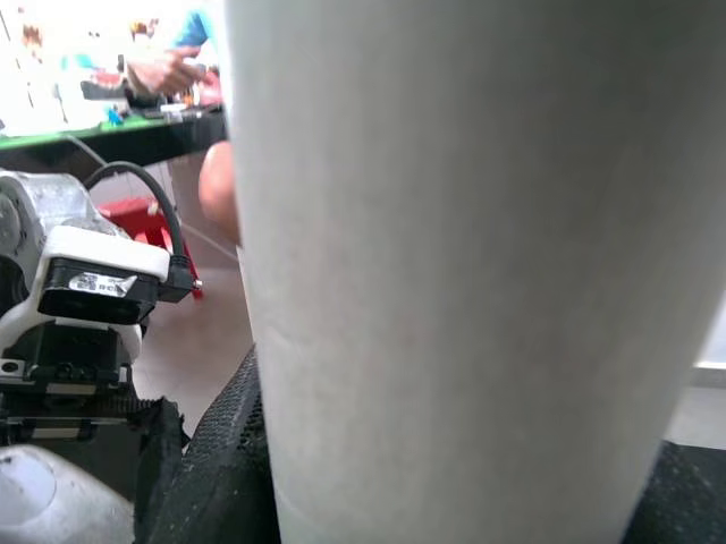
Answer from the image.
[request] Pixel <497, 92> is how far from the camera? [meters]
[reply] 0.040 meters
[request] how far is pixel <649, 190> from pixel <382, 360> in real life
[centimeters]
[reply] 3.1 centimeters
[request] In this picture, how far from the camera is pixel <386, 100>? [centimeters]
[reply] 4.2 centimeters
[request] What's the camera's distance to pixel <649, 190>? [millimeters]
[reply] 42 millimeters
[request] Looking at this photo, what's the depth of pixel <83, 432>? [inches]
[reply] 8.5 inches
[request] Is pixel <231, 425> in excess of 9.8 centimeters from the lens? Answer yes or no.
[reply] no
